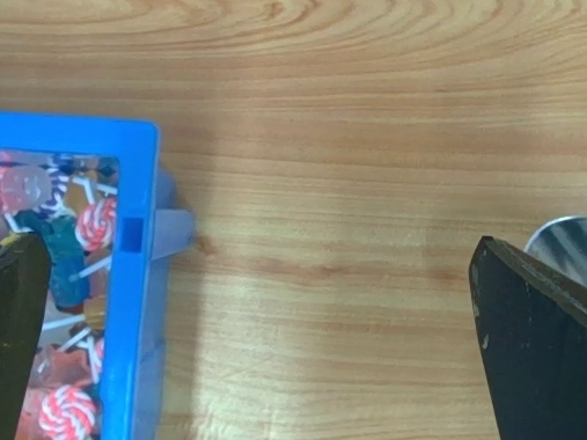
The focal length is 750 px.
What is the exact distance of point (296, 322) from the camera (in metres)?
0.349

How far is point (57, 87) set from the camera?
349 mm

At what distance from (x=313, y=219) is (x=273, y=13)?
3.86 inches

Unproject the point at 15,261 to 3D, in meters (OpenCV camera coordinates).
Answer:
(-0.048, 0.007, 0.128)

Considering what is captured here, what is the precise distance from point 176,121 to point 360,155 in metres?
0.087

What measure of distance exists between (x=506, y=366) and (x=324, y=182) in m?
0.222

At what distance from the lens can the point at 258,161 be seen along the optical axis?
1.141 feet

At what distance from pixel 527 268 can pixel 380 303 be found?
0.224 m

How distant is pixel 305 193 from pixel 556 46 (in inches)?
5.28

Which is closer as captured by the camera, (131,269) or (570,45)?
(131,269)

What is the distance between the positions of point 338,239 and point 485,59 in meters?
0.107

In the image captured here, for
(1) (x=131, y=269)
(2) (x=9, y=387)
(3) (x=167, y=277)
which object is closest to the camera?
(2) (x=9, y=387)

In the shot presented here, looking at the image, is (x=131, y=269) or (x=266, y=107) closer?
(x=131, y=269)

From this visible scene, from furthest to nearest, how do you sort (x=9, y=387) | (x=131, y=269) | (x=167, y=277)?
(x=167, y=277) > (x=131, y=269) > (x=9, y=387)

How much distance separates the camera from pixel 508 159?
13.63 inches

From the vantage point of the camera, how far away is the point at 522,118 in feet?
1.135

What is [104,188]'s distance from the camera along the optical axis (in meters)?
0.323

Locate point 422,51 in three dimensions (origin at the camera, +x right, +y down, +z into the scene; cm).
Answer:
(5.9, -7.8, 34.6)

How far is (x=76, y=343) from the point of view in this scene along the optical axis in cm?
32.3

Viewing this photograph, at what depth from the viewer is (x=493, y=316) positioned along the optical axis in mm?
137

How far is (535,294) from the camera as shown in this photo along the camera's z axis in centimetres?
11.8

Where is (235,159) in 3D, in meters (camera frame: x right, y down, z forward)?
(-0.027, -0.029, 0.348)
